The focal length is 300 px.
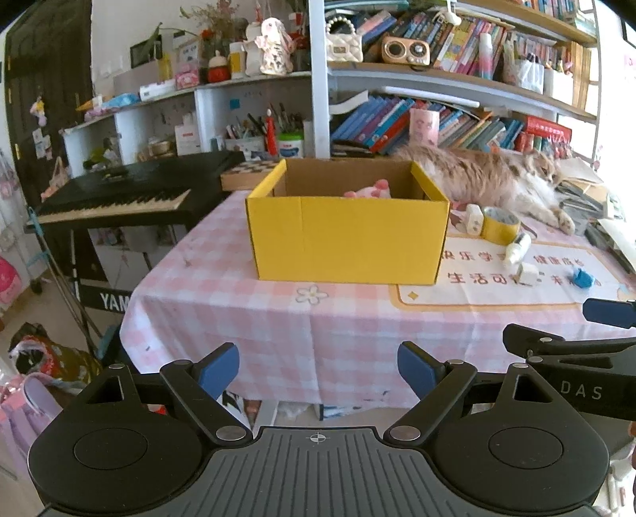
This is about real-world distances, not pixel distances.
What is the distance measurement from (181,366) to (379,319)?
0.857ft

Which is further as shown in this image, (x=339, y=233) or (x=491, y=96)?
(x=491, y=96)

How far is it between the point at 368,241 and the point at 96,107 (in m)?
1.214

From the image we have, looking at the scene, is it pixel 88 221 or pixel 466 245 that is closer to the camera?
pixel 466 245

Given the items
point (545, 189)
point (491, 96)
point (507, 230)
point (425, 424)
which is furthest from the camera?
point (491, 96)

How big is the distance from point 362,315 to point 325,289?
0.205 ft

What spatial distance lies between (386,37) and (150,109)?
98.2 centimetres

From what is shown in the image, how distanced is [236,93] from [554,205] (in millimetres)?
1112

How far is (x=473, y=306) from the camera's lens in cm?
33.0

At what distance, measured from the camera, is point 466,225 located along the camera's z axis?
49.1 centimetres

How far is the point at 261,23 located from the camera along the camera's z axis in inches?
21.76

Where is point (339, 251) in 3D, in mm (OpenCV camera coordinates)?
(24, -26, 349)

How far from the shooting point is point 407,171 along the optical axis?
1.558 feet

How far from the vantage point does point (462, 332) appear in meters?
0.316

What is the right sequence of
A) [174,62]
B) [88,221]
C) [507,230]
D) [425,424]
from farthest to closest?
1. [174,62]
2. [88,221]
3. [507,230]
4. [425,424]

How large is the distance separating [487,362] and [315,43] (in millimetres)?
798

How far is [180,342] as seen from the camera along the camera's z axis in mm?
409

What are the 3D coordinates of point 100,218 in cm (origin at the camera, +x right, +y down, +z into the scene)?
(-60.6, -15.2, 64.6)

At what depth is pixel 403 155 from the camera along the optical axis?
633mm

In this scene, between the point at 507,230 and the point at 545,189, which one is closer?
the point at 507,230

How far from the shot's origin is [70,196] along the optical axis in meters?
0.790

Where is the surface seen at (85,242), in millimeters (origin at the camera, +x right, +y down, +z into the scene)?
(-1240, -165, 1204)

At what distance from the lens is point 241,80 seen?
723 millimetres
